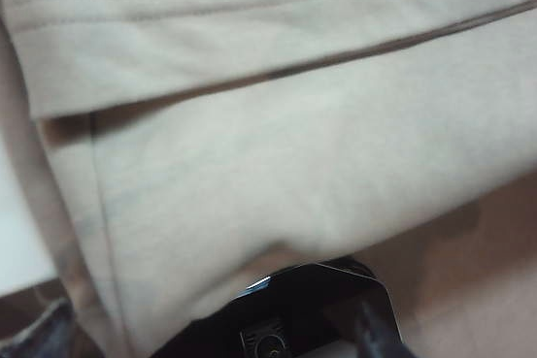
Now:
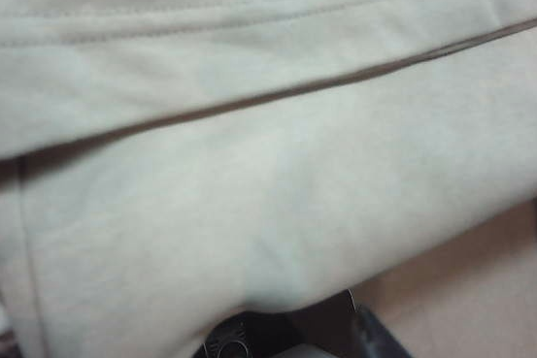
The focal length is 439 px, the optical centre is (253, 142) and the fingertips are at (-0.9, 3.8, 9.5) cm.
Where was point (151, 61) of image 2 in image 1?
[197, 36]
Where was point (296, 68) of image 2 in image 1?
[323, 42]
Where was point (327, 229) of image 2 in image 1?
[356, 185]
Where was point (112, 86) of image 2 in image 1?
[165, 57]
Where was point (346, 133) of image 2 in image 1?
[372, 101]
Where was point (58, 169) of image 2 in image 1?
[122, 127]
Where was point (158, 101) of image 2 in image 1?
[203, 70]
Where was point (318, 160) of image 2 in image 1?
[345, 124]
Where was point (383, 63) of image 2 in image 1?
[405, 37]
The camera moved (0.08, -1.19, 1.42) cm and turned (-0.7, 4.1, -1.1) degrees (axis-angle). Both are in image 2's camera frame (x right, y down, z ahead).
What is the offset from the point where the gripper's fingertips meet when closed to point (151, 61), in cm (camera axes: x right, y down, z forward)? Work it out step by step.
Same point in image 1: (197, 36)
Lens distortion: small
Without the rotation = (197, 36) rotated by (0.7, -4.1, 1.1) degrees = (167, 28)
Shift in y = 28 − 61 = -33 px
Pixels from centre = 28 − 142 = -114 px
Depth = (focal length × move down − pixels from centre × move ahead) ÷ shift = (439 × (-1.19) − (-114) × 1.42) ÷ (-33) = (-522.41 − (-161.88)) ÷ (-33) = -360.53 ÷ (-33) = 10.9 cm
Right of the camera = (x − centre x) × depth ÷ focal length = (151 − 253) × 10.9 ÷ 439 = -2.5 cm
Down from the camera = (y − centre y) × depth ÷ focal length = (61 − 142) × 10.9 ÷ 439 = -2.0 cm
From the fingertips = (right, down, depth) − fingertips = (-2.5, -2.0, 10.9) − (-0.9, 3.8, 9.5) = (-1.6, -5.8, 1.4) cm
Is that point where the fingertips would close? no
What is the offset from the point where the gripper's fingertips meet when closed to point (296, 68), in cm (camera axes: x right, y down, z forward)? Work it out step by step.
Same point in image 1: (323, 42)
Lens distortion: small
Without the rotation = (323, 42) rotated by (0.7, -4.1, 1.1) degrees = (293, 38)
Shift in y = 38 − 68 = -30 px
Pixels from centre = 38 − 142 = -104 px
Depth = (focal length × move down − pixels from centre × move ahead) ÷ shift = (439 × (-1.19) − (-104) × 1.42) ÷ (-30) = (-522.41 − (-147.68)) ÷ (-30) = -374.73 ÷ (-30) = 12.5 cm
Right of the camera = (x − centre x) × depth ÷ focal length = (296 − 253) × 12.5 ÷ 439 = 1.2 cm
Down from the camera = (y − centre y) × depth ÷ focal length = (68 − 142) × 12.5 ÷ 439 = -2.1 cm
From the fingertips = (right, down, depth) − fingertips = (1.2, -2.1, 12.5) − (-0.9, 3.8, 9.5) = (2.1, -5.9, 3.0) cm
Is that point where the fingertips would close? no
